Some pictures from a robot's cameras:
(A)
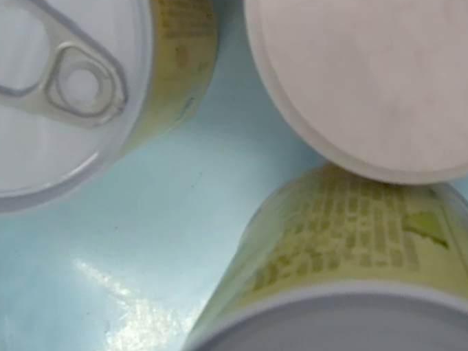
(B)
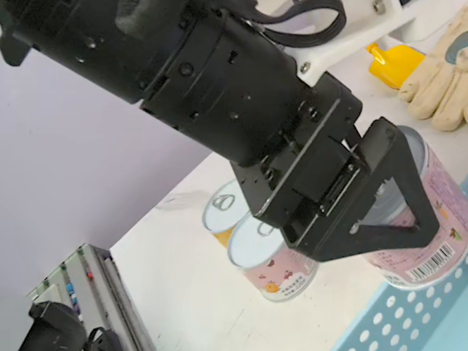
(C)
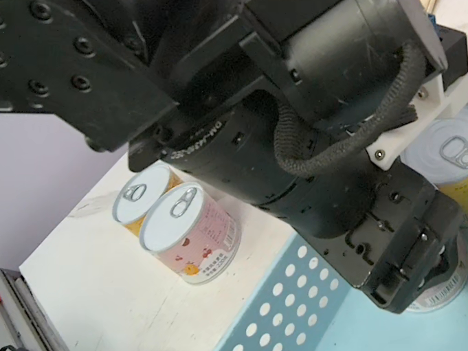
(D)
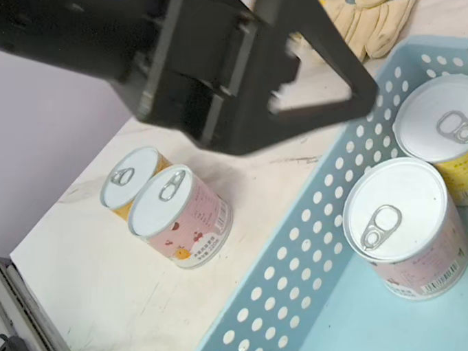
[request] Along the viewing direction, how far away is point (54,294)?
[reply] It's about 611 mm away.
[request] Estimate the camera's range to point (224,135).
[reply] 168 mm, roughly.
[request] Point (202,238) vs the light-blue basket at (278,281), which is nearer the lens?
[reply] The light-blue basket at (278,281) is closest.
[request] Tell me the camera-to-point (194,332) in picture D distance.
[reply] It's about 442 mm away.
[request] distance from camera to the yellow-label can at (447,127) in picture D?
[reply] Approximately 305 mm.
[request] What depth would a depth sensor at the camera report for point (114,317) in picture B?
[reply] The depth is 650 mm.
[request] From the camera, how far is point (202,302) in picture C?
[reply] The depth is 481 mm.
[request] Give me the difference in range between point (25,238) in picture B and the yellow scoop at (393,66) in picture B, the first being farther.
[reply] 164 mm farther.
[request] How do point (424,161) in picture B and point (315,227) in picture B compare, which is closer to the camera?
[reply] Point (315,227) in picture B is in front.
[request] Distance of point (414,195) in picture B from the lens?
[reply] About 217 mm from the camera.
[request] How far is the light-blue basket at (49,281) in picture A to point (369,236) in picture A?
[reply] 147 mm
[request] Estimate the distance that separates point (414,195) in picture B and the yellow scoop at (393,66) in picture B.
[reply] Around 451 mm, point to point.
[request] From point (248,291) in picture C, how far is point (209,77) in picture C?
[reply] 306 mm
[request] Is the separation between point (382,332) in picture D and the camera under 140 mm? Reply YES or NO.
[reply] NO.
